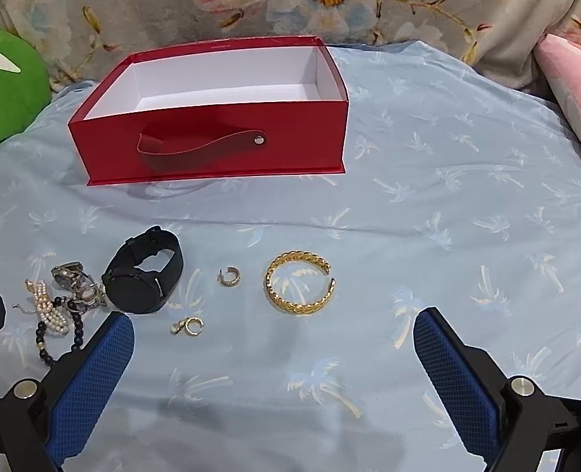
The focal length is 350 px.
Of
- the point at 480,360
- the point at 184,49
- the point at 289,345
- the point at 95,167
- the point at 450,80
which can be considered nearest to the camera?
the point at 480,360

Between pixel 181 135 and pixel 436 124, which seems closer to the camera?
pixel 181 135

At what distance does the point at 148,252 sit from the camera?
1.003 ft

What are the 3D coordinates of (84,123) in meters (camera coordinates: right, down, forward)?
(-0.235, -0.127, 0.331)

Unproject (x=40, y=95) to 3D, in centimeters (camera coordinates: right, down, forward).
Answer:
(-55.1, -30.5, 57.5)

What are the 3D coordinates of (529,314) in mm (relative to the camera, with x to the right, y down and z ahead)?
(218, 74, 257)

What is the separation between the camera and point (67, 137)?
18.95 inches

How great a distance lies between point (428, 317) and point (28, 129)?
2.493ft

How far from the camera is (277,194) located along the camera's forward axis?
0.377 m

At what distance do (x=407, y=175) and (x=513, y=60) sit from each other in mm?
501

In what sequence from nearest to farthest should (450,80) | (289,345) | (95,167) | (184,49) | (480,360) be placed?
(480,360) < (289,345) < (95,167) < (184,49) < (450,80)

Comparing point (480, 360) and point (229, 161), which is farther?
point (229, 161)

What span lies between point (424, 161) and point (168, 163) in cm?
31.6

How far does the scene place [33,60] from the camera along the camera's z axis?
0.540 meters

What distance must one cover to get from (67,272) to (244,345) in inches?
7.11

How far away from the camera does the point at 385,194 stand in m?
0.376

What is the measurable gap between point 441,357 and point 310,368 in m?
0.158

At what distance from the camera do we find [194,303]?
0.275m

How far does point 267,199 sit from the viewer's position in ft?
1.219

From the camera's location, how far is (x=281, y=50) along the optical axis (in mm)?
511

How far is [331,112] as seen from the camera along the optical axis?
0.346 metres

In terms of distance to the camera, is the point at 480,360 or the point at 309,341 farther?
the point at 309,341

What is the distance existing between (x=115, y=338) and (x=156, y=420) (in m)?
0.149
